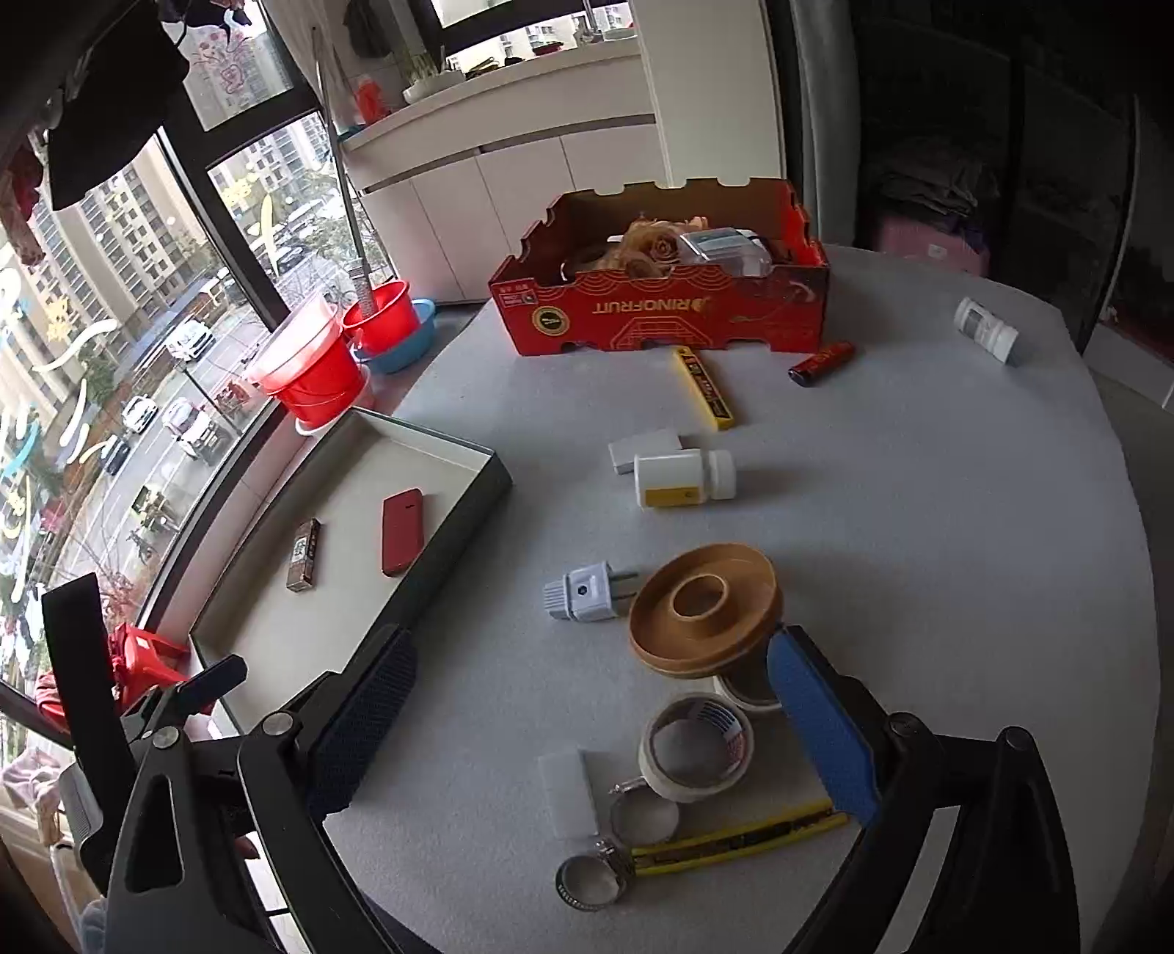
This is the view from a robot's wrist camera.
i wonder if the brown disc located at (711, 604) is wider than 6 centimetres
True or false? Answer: true
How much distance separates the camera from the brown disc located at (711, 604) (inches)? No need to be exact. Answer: 9 inches
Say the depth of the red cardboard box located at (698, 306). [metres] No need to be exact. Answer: 0.34 metres
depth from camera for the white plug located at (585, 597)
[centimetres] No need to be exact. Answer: 26 centimetres
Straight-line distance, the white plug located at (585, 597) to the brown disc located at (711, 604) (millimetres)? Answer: 73 millimetres
